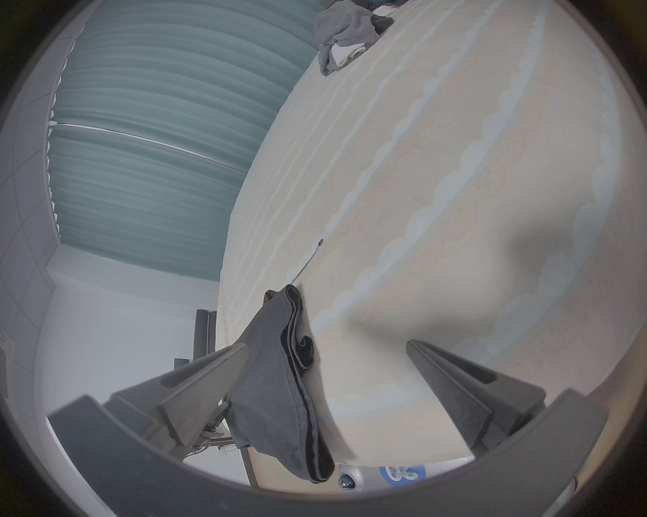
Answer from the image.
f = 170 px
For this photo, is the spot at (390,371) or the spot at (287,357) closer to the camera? The spot at (390,371)
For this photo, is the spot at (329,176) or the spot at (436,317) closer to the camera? The spot at (436,317)
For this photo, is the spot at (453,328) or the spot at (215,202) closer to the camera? The spot at (453,328)
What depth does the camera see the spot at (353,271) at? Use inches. ~5.4 inches
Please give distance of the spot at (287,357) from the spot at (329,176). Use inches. ~8.1 inches
